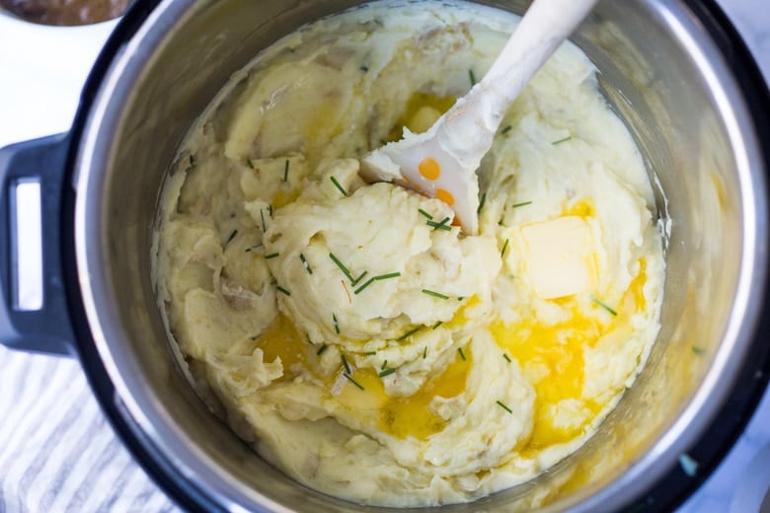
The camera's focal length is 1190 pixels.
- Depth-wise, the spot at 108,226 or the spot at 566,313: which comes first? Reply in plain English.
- The spot at 108,226 is closer to the camera.
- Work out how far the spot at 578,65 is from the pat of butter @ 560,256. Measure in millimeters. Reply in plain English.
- Roughly 82 millimeters in a straight line.
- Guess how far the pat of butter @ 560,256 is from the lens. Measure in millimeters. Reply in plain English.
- Depth: 505 millimeters.
